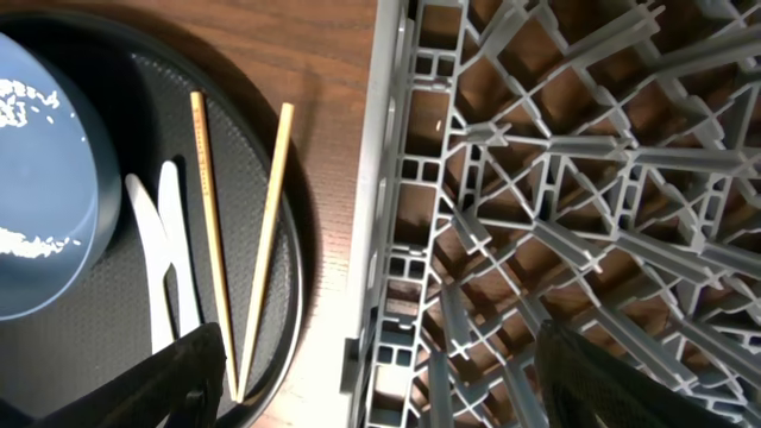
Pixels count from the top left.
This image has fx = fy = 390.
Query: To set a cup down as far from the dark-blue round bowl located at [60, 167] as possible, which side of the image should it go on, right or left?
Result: right
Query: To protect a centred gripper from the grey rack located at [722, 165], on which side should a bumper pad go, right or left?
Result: right
